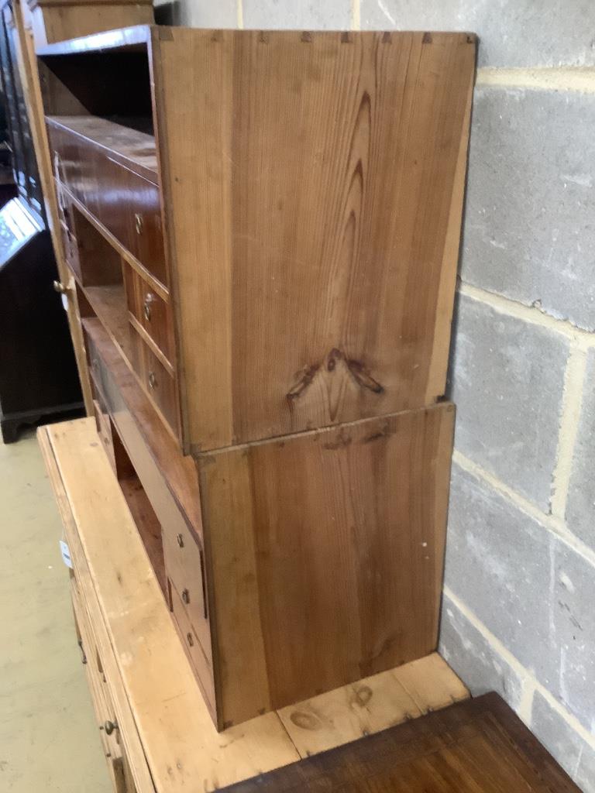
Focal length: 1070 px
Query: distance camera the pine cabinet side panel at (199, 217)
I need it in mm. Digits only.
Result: 1060
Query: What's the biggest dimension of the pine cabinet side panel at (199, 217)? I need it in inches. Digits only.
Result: 16
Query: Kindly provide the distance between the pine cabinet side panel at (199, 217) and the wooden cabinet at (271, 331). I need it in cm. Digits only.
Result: 15
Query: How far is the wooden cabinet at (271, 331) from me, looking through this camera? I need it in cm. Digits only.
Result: 114
